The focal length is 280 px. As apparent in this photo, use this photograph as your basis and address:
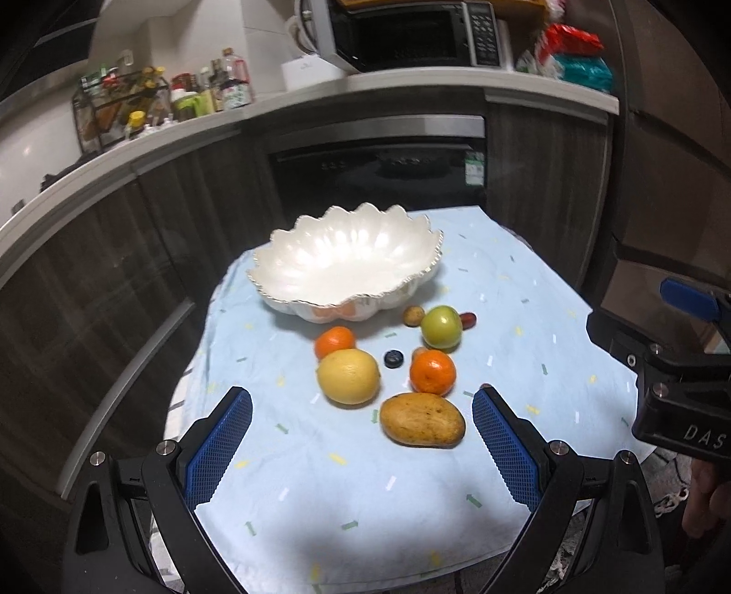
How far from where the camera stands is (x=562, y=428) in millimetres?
199

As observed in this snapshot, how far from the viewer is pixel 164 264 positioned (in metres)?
0.49

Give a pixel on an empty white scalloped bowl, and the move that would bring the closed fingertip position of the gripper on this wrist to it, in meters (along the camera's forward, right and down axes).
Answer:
(347,265), offset (0.329, -0.023, -0.110)

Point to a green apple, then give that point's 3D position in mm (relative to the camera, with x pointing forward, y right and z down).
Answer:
[441,327], at (284, 83, 17)

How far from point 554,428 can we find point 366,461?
17.9cm

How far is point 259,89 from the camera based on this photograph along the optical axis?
66.2cm

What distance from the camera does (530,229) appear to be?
1.989 ft

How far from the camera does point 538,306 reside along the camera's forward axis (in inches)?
12.78

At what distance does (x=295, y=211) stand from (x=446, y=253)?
1.734ft

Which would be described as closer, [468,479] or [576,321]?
[468,479]

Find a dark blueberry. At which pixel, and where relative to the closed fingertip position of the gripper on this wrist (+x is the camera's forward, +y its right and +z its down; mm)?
[393,359], offset (166, 34, 17)

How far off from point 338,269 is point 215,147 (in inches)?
19.18

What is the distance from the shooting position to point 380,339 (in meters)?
0.34

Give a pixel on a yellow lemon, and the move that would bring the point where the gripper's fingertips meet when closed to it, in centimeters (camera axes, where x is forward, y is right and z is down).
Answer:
(348, 376), offset (11.2, -1.1, 2.3)

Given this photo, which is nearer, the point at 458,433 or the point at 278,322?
the point at 458,433

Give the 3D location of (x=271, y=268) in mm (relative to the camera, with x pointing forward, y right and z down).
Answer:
(419, -141, -66)

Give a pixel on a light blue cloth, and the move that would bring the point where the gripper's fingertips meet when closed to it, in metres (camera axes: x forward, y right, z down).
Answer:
(516, 320), offset (0.186, 0.196, -0.023)

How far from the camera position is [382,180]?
0.66m

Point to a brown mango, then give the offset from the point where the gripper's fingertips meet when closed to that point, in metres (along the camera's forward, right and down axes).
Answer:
(423, 419), offset (0.084, 0.050, 0.054)

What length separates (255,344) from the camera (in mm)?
352

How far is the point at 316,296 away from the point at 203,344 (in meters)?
0.18

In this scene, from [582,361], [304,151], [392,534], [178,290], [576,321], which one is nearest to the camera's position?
[392,534]

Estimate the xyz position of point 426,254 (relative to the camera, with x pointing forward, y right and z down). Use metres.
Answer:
(0.400, 0.094, -0.083)
